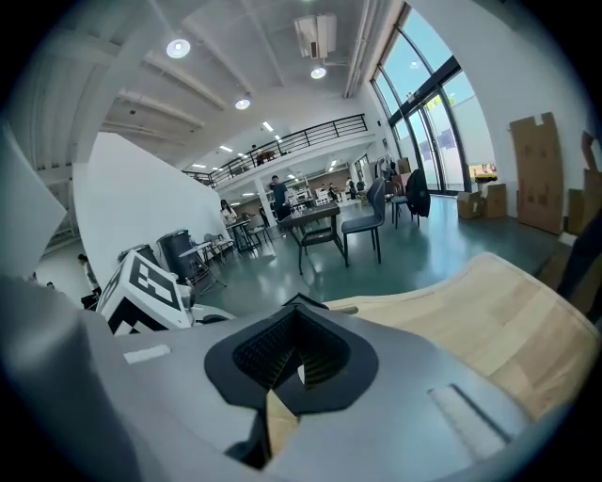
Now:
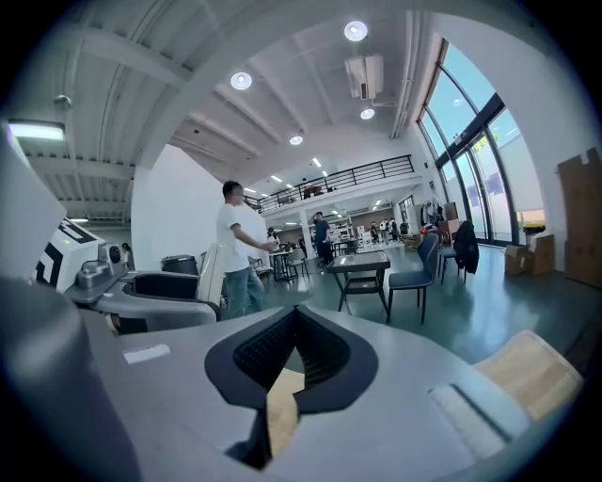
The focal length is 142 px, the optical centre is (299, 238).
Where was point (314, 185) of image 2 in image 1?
[267, 150]
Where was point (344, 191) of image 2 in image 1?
[298, 153]
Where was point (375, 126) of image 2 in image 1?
[327, 86]
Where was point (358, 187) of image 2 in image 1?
[312, 148]
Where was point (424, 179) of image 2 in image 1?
[377, 137]
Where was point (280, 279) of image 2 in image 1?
[244, 250]
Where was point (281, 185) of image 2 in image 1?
[232, 155]
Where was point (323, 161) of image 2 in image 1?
[274, 125]
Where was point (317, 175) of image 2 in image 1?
[269, 139]
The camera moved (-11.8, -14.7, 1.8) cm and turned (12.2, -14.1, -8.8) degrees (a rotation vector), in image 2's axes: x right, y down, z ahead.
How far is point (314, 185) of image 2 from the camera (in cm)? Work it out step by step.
Match in image 1: (267, 150)
Lens distortion: too large to triangulate
Depth by eye ~ 624.8 cm
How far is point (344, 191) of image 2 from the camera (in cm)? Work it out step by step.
Match in image 1: (298, 153)
Lens distortion: too large to triangulate
Depth by eye ~ 531.2 cm
